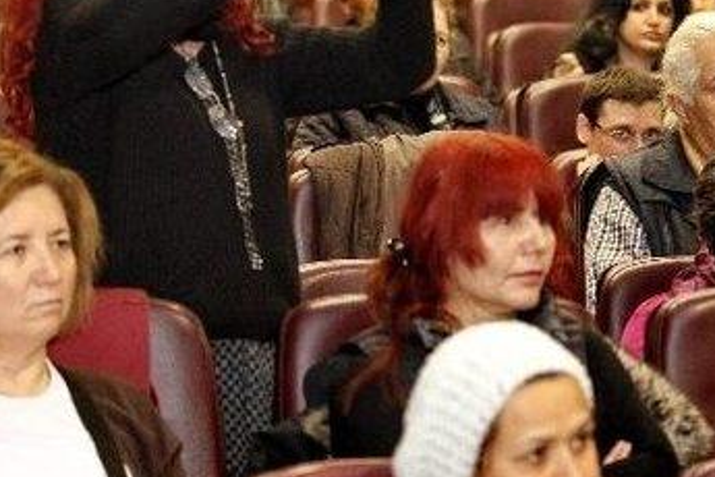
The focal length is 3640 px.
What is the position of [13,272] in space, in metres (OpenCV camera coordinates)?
(-0.37, 0.04, 3.95)

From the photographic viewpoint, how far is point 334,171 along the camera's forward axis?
6.21m

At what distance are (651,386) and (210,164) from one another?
685 mm

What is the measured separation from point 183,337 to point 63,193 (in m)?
0.33

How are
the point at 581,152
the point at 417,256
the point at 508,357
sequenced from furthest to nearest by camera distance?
the point at 581,152 > the point at 417,256 > the point at 508,357

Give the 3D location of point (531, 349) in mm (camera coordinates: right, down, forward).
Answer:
(167, 106, 3482)

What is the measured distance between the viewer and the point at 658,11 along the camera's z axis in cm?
813

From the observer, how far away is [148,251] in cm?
455

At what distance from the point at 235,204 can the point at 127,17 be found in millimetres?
353

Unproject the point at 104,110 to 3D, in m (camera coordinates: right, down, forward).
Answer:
(-0.32, -0.16, 4.55)

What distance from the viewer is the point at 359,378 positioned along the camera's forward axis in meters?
4.01

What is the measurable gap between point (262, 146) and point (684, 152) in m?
1.43

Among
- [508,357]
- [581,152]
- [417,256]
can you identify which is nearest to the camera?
[508,357]

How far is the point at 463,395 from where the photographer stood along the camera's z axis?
3448 millimetres

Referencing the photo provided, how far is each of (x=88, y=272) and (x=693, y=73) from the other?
2.16 metres

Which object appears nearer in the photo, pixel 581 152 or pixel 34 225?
pixel 34 225

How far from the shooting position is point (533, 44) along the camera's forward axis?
9.67m

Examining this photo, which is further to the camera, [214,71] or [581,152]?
[581,152]

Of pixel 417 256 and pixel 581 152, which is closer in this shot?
pixel 417 256

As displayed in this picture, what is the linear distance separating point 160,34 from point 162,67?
0.89 ft

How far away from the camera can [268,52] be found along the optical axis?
468 cm

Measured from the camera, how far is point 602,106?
6.63 m

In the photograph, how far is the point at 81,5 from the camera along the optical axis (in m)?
4.41
